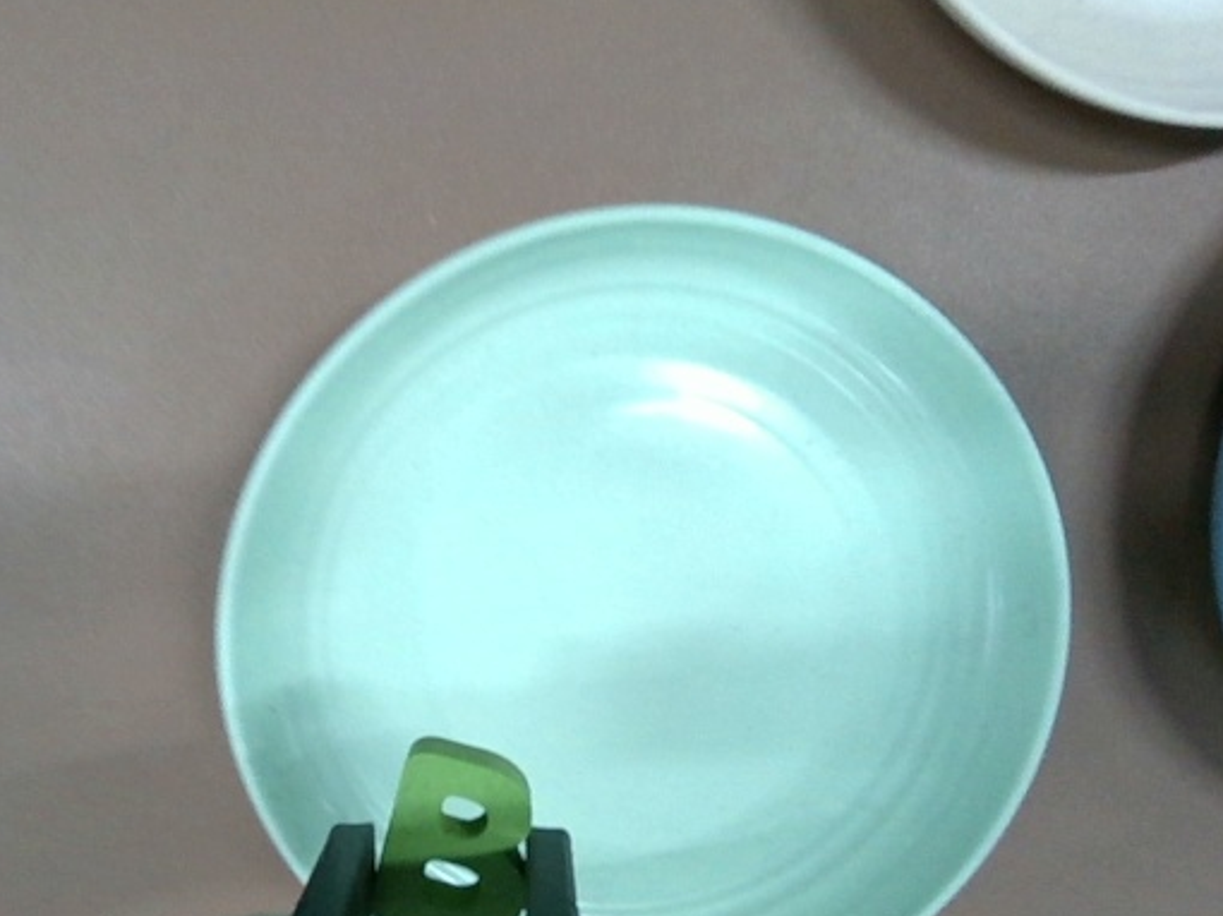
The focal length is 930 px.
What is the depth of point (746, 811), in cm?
24.2
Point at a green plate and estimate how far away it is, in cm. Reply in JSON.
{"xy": [655, 509], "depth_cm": 22.9}
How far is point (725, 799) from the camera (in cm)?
24.2
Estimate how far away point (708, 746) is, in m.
0.240
